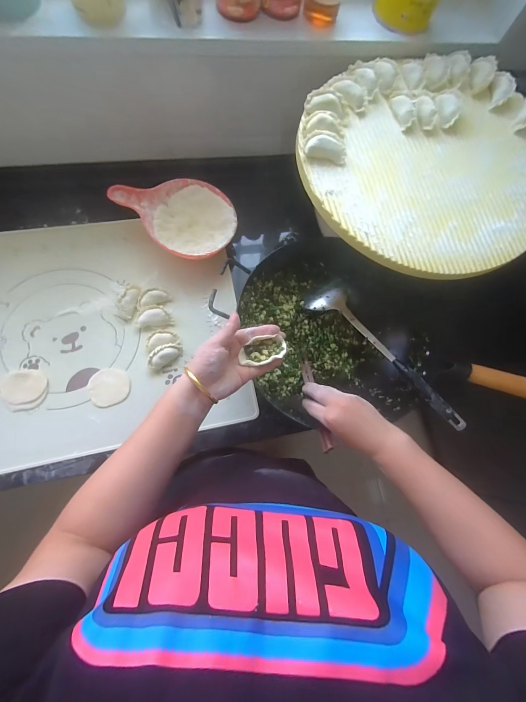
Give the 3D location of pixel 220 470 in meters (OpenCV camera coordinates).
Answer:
(-0.068, 0.193, 0.478)

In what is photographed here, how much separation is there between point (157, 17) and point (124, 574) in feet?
2.29

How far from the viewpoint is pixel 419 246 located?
41.7 cm

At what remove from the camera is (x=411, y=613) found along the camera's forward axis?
18.8cm

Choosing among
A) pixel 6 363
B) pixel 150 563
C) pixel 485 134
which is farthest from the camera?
pixel 6 363

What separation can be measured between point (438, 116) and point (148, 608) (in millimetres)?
683

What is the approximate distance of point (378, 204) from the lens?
1.409 feet

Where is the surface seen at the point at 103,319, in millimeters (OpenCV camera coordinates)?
(-296, -59, 551)

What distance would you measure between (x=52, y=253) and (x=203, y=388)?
473 mm

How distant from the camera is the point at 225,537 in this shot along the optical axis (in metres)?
0.22

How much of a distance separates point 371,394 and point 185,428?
350mm

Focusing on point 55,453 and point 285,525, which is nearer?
point 285,525

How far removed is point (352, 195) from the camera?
0.43m

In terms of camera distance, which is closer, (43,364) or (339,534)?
(339,534)

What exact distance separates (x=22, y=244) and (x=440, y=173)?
29.11 inches

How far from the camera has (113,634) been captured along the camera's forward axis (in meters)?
0.16

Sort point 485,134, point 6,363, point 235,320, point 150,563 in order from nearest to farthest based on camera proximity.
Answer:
point 150,563 → point 235,320 → point 485,134 → point 6,363

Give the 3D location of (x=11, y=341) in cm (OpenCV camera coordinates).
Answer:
(-44.7, -1.7, 52.7)

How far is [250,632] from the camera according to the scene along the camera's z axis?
17.4cm

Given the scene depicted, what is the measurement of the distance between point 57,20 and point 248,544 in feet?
2.35

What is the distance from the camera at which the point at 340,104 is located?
45.4 cm

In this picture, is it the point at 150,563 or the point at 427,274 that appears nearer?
the point at 150,563

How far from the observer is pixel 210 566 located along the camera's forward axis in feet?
0.65
